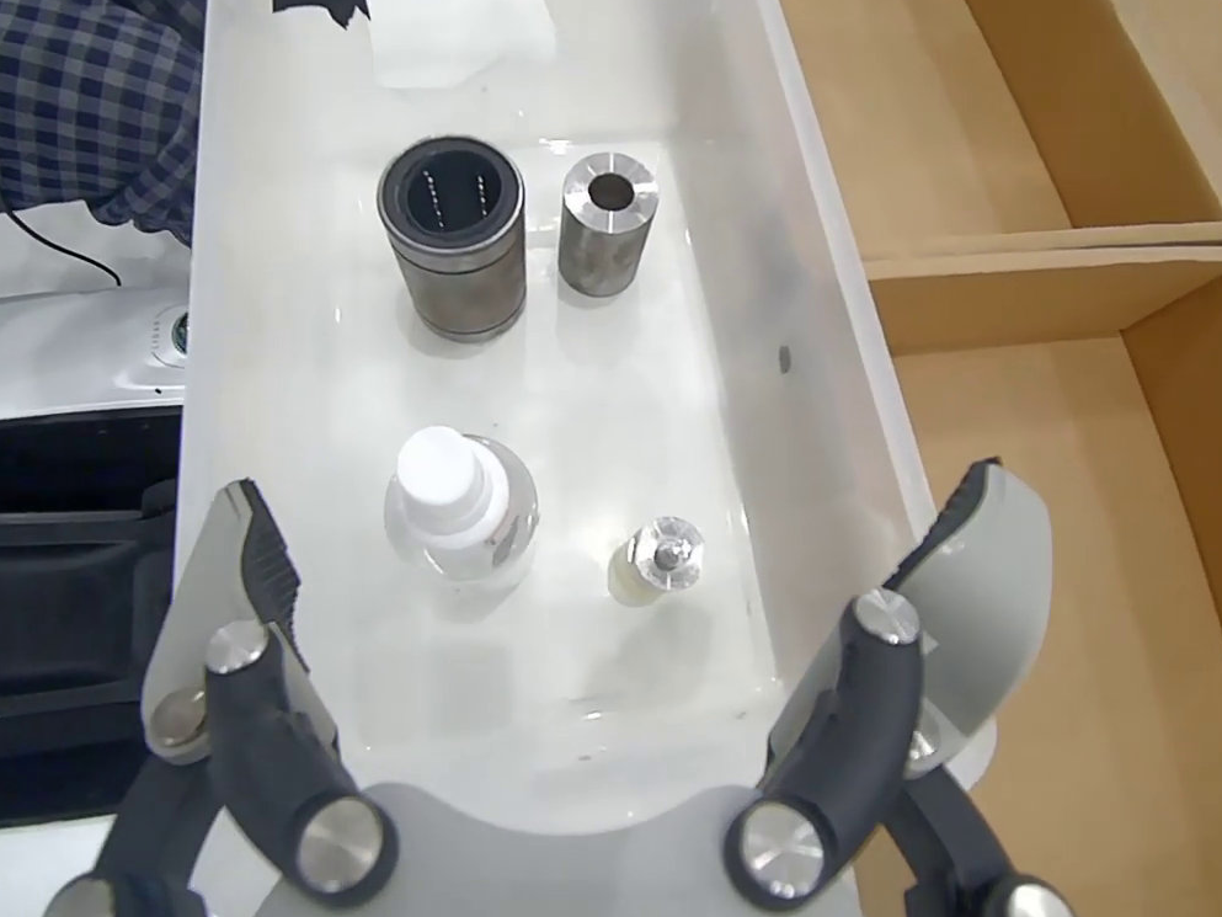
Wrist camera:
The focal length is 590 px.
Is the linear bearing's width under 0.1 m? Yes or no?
yes
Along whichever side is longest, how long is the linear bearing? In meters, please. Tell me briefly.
Approximately 0.080 m.
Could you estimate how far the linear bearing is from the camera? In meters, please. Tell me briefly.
Maybe 0.201 m.
